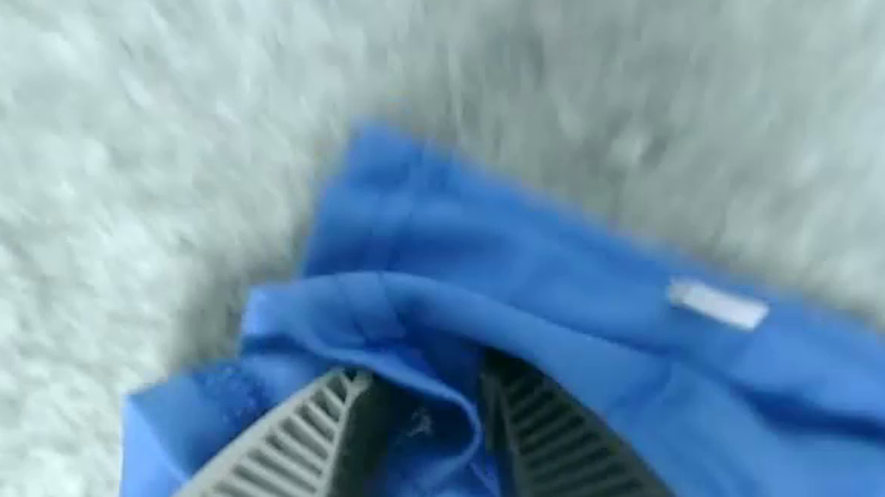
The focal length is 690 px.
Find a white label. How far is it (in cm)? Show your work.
Position in the image: (714, 304)
Edge pixels: (668, 289), (763, 319)
Apparent size = √((763 − 668)² + (319 − 289)²) = 100 px
Actual size ≈ 2.1 cm
Depth = focal length × actual size / apparent size = 690 × 2.1 / 100 = 14.5 cm
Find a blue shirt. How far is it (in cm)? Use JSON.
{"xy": [589, 354], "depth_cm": 13.6}
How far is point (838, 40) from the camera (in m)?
0.144
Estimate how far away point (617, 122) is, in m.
0.145
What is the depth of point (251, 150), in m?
0.144
